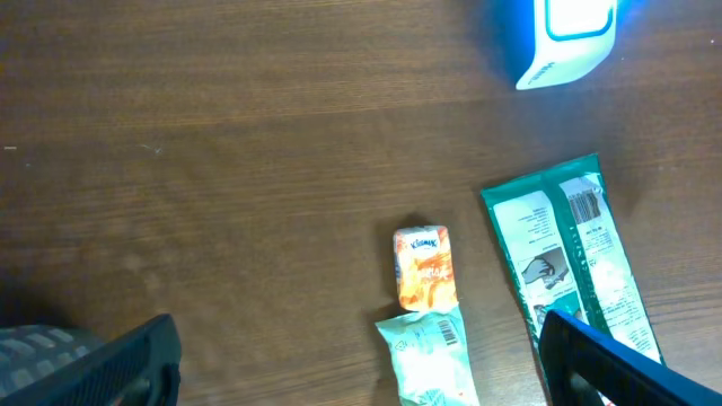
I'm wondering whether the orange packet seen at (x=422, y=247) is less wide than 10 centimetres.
yes
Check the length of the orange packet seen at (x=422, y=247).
7.9 centimetres
